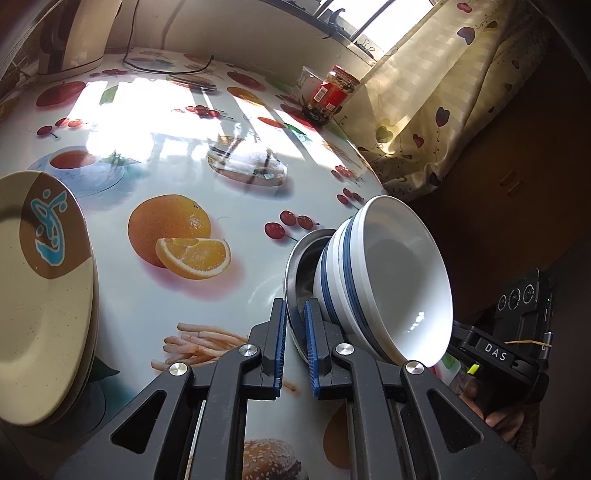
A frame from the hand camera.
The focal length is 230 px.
<question>What's farther from the viewpoint: pixel x=131, y=142 or pixel x=153, y=118?</question>
<answer>Pixel x=153, y=118.</answer>
<question>What's farther from the viewpoint: pixel x=153, y=153 or pixel x=158, y=213?</question>
<answer>Pixel x=153, y=153.</answer>
<question>What's farther from the viewpoint: pixel x=245, y=366 or pixel x=298, y=160?</question>
<answer>Pixel x=298, y=160.</answer>
<question>What is the depth value of pixel x=196, y=96? Measure in inches. No need to be exact.</question>
<answer>10 in.</answer>
